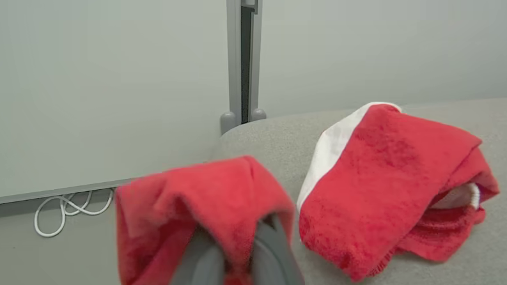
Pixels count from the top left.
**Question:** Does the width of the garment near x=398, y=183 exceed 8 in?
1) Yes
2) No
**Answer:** 2

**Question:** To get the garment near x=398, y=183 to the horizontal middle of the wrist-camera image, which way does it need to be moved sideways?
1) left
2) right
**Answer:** 1

